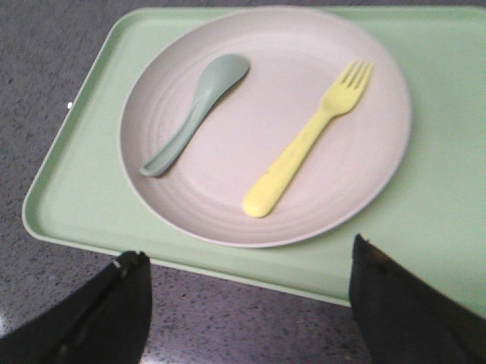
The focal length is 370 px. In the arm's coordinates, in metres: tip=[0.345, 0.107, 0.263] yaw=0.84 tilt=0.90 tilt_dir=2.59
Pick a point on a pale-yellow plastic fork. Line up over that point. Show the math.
Pale-yellow plastic fork: at (342, 98)
Going straight down, the gripper lands at: (301, 334)
Gap right in the picture ≈ 0.049 m
Gap up in the picture ≈ 0.174 m
Picture right, in the arm's axes = (cos(yaw), sin(yaw)) = (cos(0.84), sin(0.84)) = (0.667, 0.745)
Picture up, in the arm's axes = (-sin(yaw), cos(yaw)) = (-0.745, 0.667)
Move = gap right * picture right + gap up * picture up = 0.049 * (0.667, 0.745) + 0.174 * (-0.745, 0.667) = (-0.097, 0.153) m
Goal = tip + move = (0.345, 0.107) + (-0.097, 0.153) = (0.248, 0.260) m
Distance to move = sqrt((-0.097)^2 + 0.153^2) = 0.181 m
Lined up before moving (within 0.02 m)? 0.181 >= 0.02, so no
